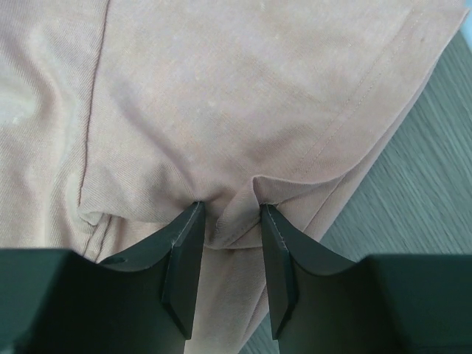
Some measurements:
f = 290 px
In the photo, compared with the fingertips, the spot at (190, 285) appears lower.
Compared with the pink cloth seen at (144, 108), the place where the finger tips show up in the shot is lower.
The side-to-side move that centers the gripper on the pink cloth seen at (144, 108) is 5 cm to the left.
